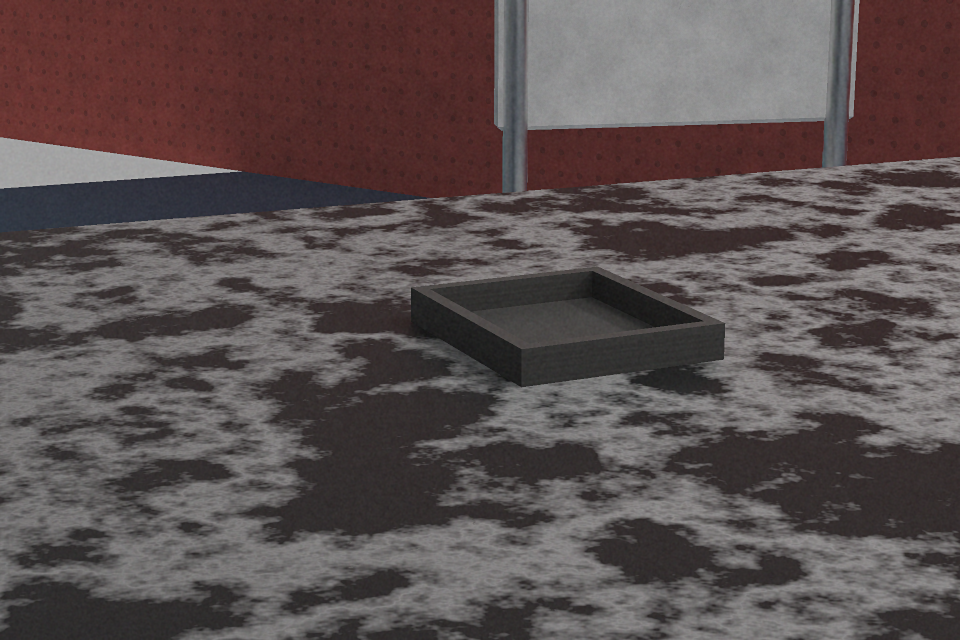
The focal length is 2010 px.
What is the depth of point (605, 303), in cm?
83.8
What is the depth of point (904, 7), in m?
4.187
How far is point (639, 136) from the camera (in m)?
4.610
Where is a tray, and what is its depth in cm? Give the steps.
Location: (566, 317)
Endpoints: (441, 339), (698, 311)
Size in the image = √((698 - 441)² + (339 - 311)²) = 259 px
Real size ≈ 10.1 cm
Distance from the camera = focal length × real size / size in the image = 2010 × 10.1 / 259 = 78.4 cm
